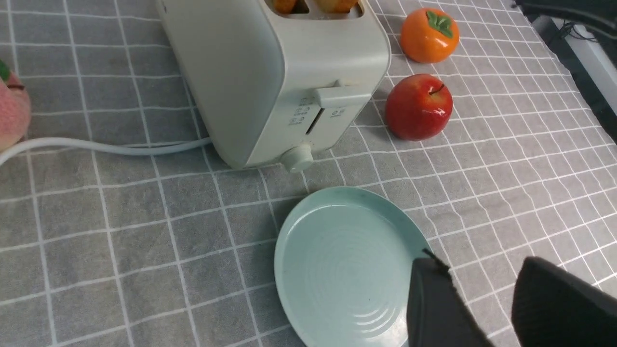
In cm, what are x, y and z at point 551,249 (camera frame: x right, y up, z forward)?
(32.3, -9.5, 58.9)

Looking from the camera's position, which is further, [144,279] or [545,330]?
[144,279]

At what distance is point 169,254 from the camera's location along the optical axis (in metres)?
0.37

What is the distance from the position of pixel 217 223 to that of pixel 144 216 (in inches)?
2.45

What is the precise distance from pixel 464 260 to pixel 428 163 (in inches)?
5.13

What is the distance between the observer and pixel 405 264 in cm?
46.7

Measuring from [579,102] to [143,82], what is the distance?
76.9 cm

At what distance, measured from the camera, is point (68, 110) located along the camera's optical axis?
0.39 meters

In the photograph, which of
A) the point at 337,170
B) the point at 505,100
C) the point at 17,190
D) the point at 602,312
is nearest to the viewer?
the point at 602,312

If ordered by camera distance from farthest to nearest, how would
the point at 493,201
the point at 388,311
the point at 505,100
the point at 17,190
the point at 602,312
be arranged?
1. the point at 505,100
2. the point at 493,201
3. the point at 388,311
4. the point at 17,190
5. the point at 602,312

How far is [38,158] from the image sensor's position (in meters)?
0.36

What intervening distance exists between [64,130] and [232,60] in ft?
0.54

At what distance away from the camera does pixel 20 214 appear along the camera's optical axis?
338 mm

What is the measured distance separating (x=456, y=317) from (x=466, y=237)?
47.8 cm

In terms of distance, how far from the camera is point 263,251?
0.41 meters

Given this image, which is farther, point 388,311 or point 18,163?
point 388,311

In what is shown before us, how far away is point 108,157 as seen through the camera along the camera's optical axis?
1.266ft

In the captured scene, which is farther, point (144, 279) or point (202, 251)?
point (202, 251)

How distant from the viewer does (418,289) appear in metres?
0.10

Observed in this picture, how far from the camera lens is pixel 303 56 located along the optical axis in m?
0.32

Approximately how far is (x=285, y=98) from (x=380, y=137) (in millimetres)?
243

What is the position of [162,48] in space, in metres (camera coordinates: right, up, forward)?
(-0.159, 0.139, 0.468)

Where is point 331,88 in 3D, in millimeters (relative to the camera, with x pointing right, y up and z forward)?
(16, 69, 332)
